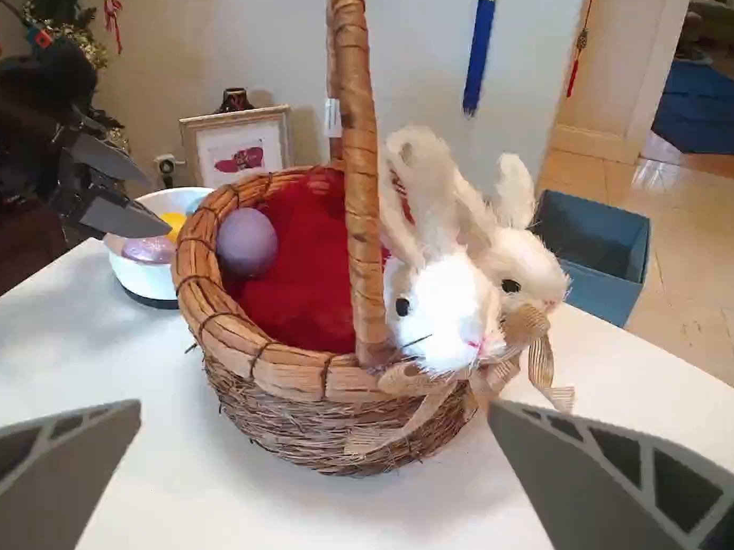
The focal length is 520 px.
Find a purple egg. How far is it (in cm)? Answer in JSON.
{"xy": [246, 238], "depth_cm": 34.1}
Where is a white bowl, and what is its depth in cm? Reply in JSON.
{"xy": [147, 282], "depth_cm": 44.0}
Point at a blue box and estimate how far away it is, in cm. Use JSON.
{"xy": [599, 242], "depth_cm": 155.6}
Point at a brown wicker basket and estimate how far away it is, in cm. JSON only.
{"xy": [312, 406], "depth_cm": 27.5}
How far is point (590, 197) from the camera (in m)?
2.243
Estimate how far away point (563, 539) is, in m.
0.082
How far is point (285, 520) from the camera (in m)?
0.309
